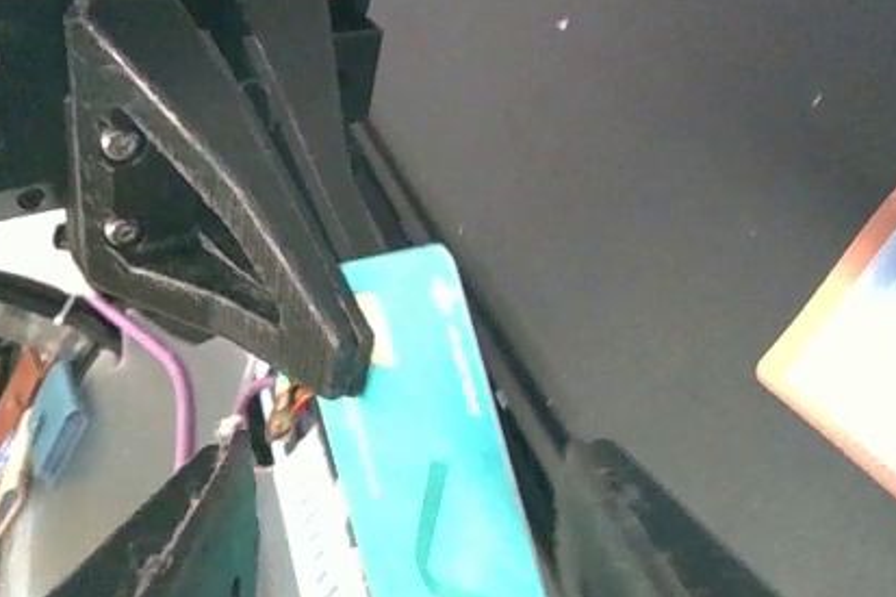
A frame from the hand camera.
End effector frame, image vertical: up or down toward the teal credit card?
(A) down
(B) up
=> A
